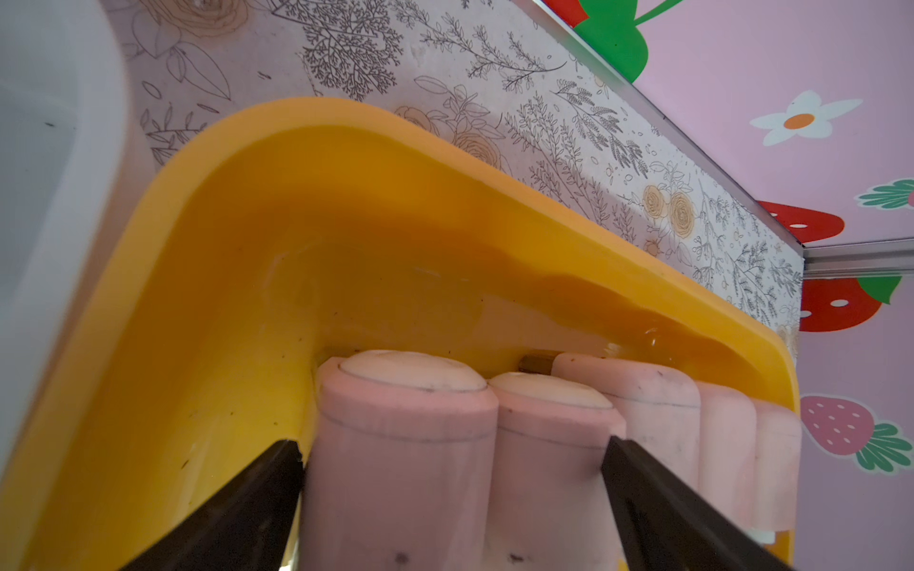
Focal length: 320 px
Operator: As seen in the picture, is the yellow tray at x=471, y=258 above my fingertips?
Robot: yes
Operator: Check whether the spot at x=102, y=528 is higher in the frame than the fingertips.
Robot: no
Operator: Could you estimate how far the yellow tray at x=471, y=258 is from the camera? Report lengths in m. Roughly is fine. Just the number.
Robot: 0.17
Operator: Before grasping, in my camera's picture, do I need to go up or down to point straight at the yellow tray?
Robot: up
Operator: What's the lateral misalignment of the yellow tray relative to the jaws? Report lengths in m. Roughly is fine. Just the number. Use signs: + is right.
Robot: 0.01
